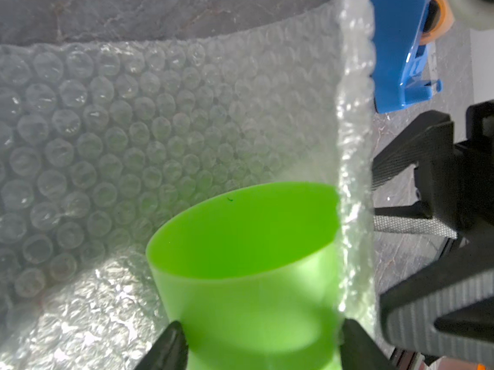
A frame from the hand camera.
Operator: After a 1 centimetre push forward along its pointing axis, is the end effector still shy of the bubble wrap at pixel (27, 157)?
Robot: Yes
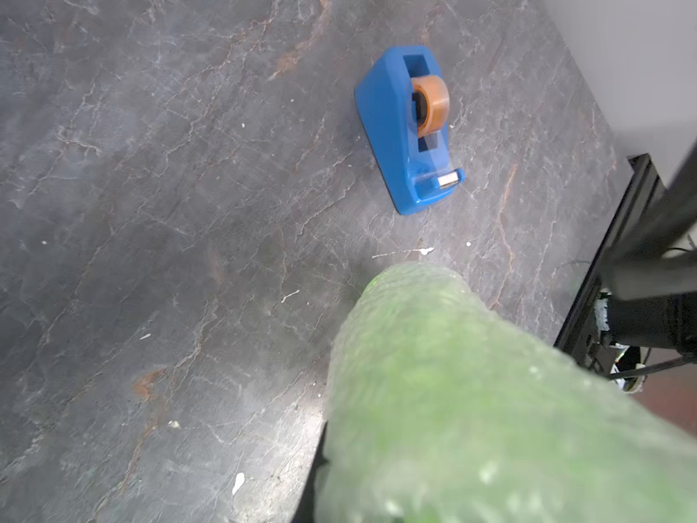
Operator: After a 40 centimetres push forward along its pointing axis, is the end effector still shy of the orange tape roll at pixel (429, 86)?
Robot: No
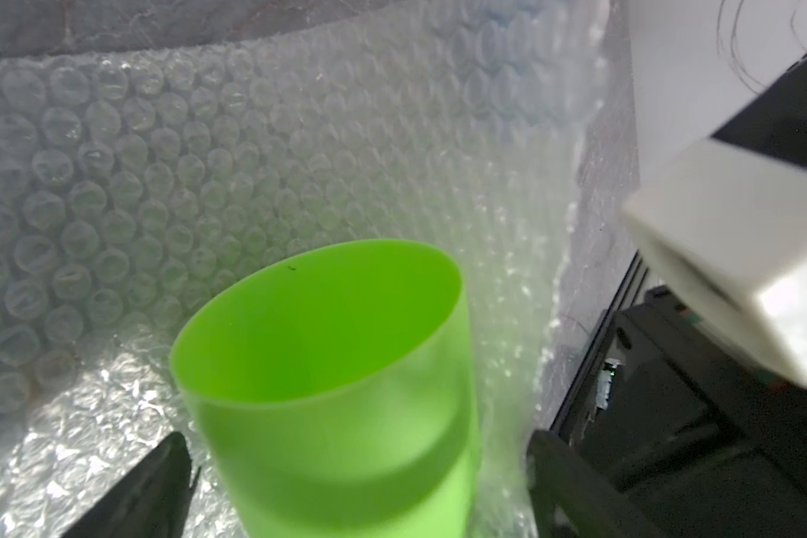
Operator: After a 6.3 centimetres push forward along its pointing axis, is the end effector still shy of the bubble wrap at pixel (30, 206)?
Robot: No
